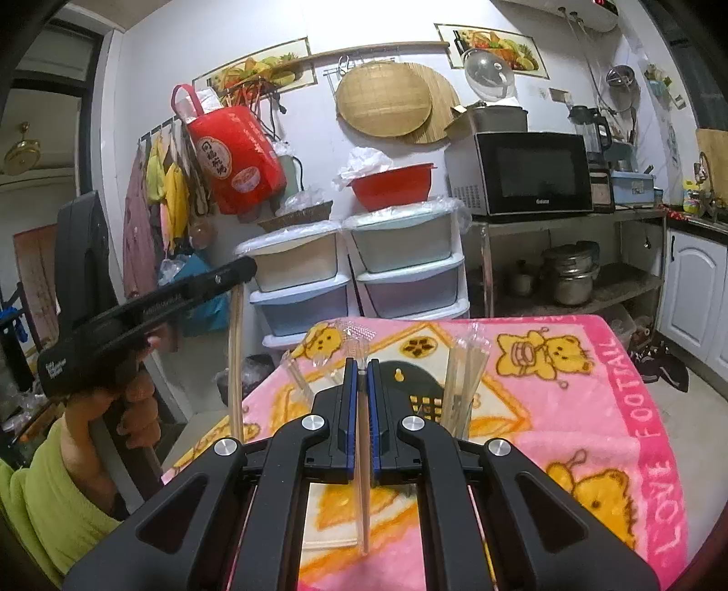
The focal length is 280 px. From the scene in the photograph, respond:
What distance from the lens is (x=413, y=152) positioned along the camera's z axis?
100.5 cm

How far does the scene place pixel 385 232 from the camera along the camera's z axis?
0.769 meters

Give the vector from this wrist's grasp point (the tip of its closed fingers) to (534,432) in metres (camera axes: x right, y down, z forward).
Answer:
(0.243, 0.151, 0.176)

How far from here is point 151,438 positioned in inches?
5.02

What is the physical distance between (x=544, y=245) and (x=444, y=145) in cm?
65.6

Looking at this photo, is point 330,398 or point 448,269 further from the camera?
point 448,269

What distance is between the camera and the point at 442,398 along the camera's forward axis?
0.293 meters

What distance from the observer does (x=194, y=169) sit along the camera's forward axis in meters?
0.974

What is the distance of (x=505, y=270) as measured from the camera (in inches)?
42.65

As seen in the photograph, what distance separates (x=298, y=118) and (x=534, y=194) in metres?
0.926

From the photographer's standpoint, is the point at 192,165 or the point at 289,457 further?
the point at 192,165

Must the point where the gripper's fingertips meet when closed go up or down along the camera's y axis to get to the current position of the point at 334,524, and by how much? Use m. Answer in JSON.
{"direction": "down", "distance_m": 0.239}

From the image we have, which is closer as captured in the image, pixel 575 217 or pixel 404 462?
pixel 404 462

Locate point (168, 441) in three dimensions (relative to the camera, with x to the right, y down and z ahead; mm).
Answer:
(-1100, 812, 1154)

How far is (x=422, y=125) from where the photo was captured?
930 mm

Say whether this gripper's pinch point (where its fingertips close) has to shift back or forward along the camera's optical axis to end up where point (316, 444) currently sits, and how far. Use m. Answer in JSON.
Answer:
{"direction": "back", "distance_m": 0.055}

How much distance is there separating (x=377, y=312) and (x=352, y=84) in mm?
916

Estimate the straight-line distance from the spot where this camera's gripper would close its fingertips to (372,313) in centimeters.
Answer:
78.6

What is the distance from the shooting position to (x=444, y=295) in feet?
2.852

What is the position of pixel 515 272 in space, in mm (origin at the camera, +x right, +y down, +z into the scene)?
(635, -107, 1021)

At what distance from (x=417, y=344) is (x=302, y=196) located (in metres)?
0.571

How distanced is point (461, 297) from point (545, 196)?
43.8cm

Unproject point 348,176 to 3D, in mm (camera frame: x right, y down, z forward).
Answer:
(-37, -366, 779)

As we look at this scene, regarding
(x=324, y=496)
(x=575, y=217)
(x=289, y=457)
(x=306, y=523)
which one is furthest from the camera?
(x=575, y=217)

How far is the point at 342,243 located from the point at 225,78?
1007 millimetres

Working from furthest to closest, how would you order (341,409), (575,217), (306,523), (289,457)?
1. (575,217)
2. (306,523)
3. (341,409)
4. (289,457)

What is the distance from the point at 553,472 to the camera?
0.788 ft
